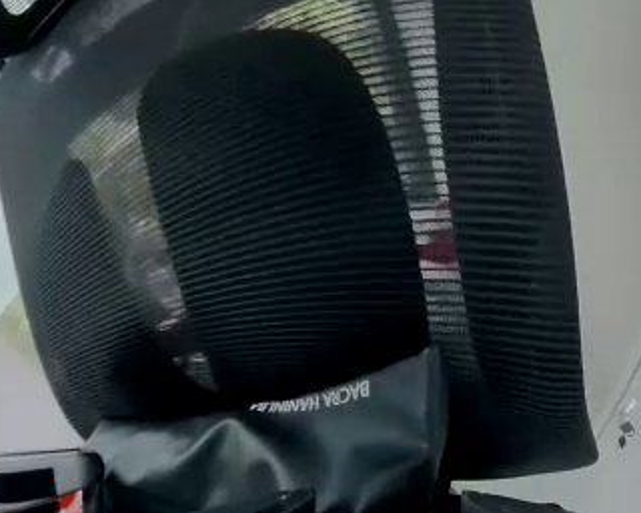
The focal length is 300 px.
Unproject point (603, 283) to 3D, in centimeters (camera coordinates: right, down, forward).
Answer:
(34.0, 1.0, 27.5)

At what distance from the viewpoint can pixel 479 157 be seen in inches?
5.51

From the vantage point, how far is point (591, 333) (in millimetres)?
305

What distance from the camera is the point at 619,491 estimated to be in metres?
0.304

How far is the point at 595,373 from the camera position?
12.28 inches

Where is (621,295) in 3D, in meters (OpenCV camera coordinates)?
(0.359, 0.021, 0.259)

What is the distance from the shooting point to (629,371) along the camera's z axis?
0.902 ft

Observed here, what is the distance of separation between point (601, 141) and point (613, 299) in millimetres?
192

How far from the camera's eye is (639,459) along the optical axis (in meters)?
0.278

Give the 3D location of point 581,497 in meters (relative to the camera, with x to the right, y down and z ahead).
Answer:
(0.557, 0.486, 0.353)

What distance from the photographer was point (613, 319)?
10.87 inches

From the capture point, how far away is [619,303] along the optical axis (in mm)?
263

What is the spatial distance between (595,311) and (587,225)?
0.392 feet

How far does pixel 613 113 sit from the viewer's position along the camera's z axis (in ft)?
0.682
